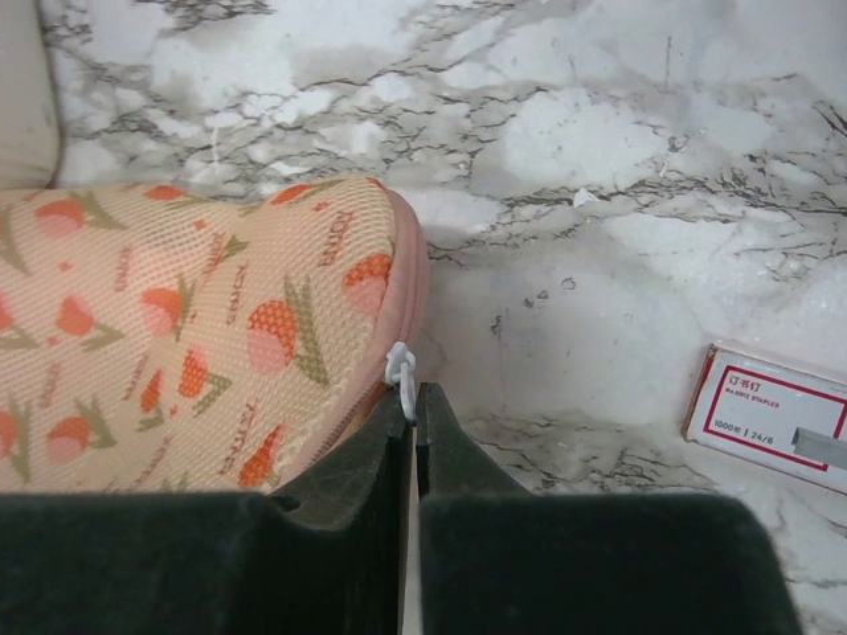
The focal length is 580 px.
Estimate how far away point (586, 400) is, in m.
0.243
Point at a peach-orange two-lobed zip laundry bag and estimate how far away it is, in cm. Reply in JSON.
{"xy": [142, 330], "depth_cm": 21.7}
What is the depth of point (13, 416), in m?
0.220
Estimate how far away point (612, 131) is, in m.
0.241
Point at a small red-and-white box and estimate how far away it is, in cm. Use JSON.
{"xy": [831, 433], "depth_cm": 20.2}
